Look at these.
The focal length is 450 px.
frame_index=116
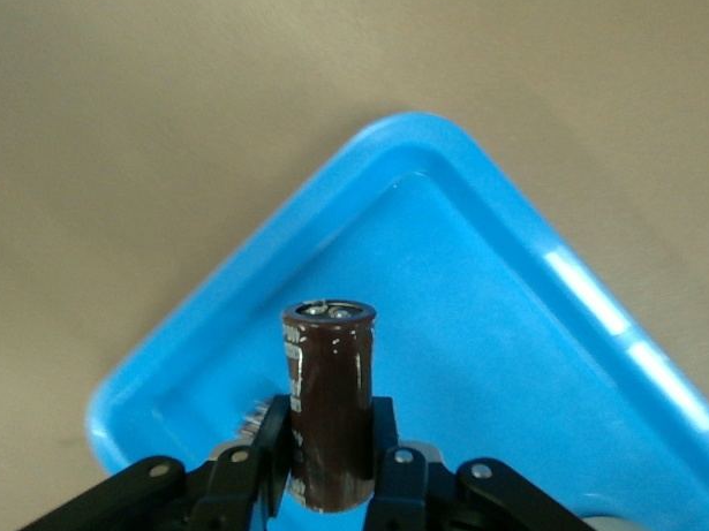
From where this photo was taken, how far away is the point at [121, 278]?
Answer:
269mm.
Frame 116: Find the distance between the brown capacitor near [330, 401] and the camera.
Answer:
129mm.
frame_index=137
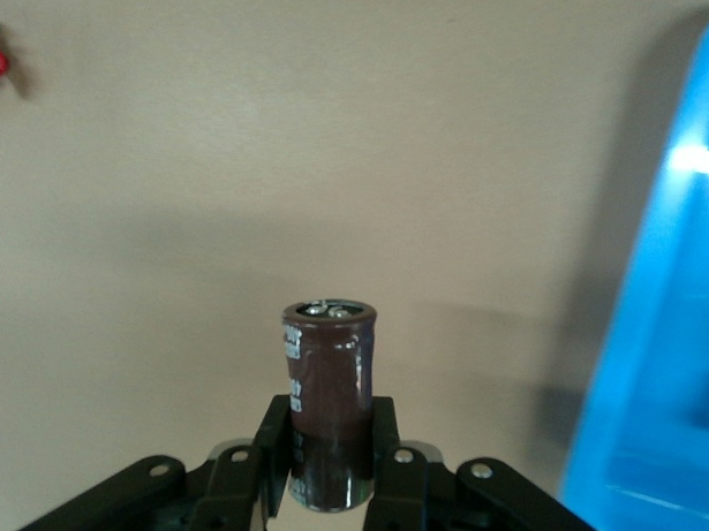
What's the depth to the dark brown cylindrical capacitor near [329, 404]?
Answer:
127mm.
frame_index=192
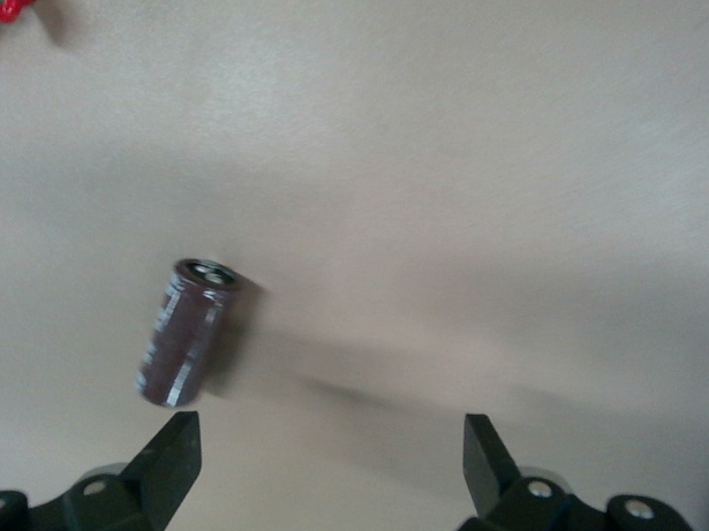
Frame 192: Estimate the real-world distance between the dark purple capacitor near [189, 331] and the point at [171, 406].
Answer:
36mm.
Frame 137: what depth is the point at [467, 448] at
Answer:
246mm.
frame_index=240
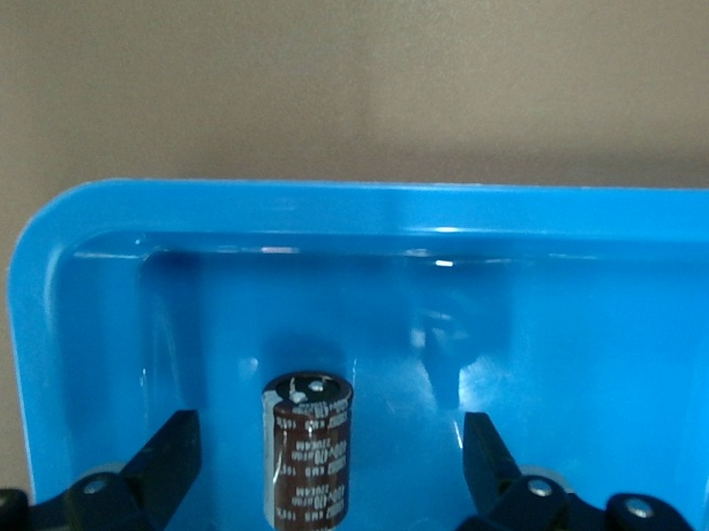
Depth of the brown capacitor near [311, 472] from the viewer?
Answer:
140mm.
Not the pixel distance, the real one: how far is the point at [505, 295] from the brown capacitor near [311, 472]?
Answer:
88mm.
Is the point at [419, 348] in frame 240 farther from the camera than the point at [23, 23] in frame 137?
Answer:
No.
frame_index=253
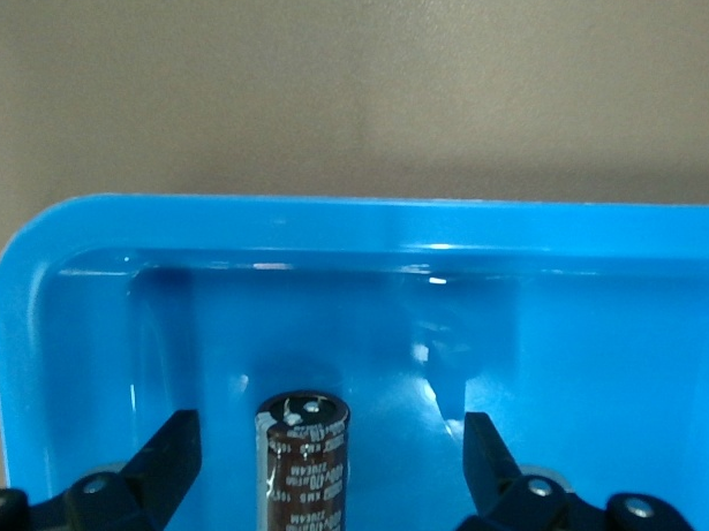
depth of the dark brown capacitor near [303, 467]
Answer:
132mm.
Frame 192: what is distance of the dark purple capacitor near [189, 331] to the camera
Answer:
187mm.
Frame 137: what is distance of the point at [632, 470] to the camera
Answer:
224mm.
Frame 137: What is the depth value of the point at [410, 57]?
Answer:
224mm.
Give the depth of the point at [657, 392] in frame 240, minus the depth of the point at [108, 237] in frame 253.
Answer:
44mm.
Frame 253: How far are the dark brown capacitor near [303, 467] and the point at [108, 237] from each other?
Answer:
85mm.
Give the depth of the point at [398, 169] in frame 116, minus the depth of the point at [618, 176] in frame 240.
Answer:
73mm.
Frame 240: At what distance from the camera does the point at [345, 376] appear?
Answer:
163mm.
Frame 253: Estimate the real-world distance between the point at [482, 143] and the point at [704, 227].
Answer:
66mm.
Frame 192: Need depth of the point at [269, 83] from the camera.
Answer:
189mm.
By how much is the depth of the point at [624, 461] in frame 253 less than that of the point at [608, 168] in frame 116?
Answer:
52mm.
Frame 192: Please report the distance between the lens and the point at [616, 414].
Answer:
192mm.
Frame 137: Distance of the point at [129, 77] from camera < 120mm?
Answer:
No.
